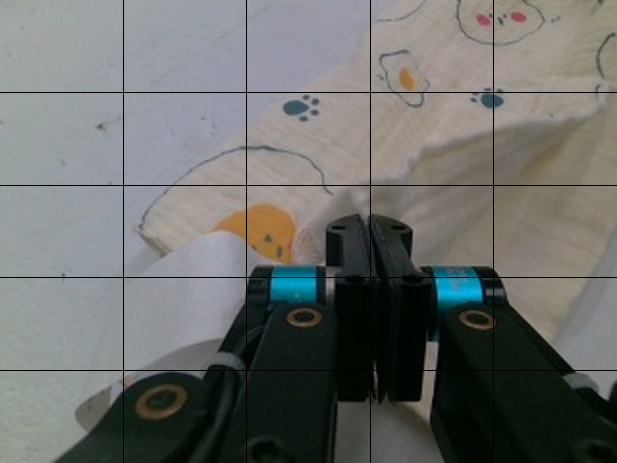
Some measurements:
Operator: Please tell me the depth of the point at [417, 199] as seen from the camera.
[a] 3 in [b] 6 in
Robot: b
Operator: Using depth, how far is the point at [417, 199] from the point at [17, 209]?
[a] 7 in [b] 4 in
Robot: a
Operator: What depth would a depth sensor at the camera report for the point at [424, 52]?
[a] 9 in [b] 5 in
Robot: a
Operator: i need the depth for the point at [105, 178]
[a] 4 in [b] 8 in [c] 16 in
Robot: b
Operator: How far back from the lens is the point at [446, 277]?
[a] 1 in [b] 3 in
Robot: b
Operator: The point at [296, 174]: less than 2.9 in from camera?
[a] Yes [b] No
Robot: b
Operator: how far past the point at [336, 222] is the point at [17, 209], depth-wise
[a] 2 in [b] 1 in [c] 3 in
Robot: c
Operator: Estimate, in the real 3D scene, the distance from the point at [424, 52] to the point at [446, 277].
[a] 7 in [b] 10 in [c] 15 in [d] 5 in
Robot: a
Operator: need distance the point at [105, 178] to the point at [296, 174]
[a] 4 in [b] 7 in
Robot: a
